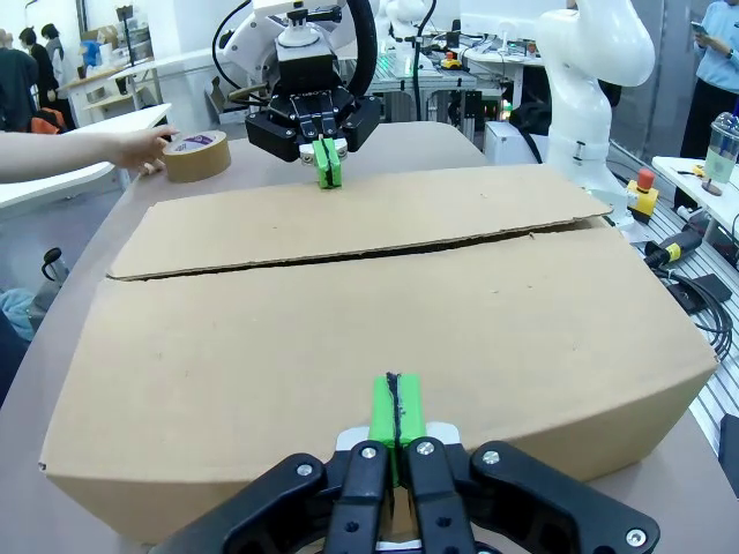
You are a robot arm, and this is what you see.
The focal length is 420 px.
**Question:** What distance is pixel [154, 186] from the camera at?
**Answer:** 61 centimeters

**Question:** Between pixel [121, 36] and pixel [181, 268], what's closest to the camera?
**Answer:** pixel [181, 268]

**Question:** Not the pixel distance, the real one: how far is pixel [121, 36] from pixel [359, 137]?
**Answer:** 526 centimeters

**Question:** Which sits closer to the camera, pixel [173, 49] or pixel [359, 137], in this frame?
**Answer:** pixel [359, 137]

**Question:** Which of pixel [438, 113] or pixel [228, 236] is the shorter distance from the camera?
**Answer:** pixel [228, 236]

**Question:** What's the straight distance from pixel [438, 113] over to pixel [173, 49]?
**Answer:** 264 centimeters

